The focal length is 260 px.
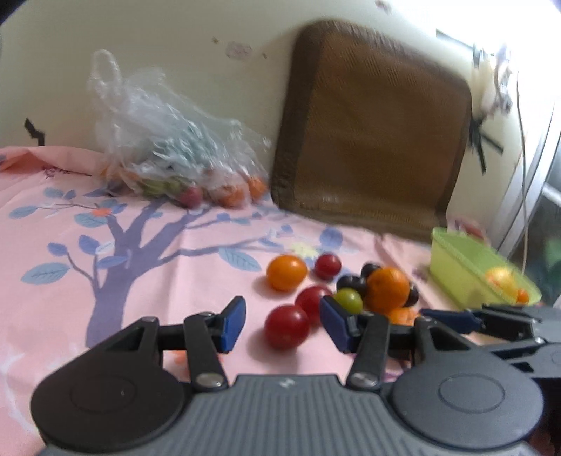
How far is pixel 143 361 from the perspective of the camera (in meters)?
0.063

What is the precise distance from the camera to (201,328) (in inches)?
3.43

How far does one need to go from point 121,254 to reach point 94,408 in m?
0.184

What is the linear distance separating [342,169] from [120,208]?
1.100ft

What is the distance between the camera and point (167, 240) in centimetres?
23.0

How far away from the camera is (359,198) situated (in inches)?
17.39

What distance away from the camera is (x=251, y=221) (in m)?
0.316

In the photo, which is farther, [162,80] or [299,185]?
[299,185]

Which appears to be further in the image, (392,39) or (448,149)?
(448,149)

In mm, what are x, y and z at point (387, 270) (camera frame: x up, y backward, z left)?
(-26, -218, -89)

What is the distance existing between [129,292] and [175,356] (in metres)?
0.065

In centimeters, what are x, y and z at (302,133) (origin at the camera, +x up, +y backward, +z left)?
(16.7, -37.8, -2.4)

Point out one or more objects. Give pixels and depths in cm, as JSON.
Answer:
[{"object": "red tomato", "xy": [286, 325], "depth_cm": 15.6}]

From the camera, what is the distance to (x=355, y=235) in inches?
13.25

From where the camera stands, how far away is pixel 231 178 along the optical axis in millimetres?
319

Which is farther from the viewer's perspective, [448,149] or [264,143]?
[448,149]

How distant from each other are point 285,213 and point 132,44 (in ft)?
1.191

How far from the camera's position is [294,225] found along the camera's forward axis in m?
0.339
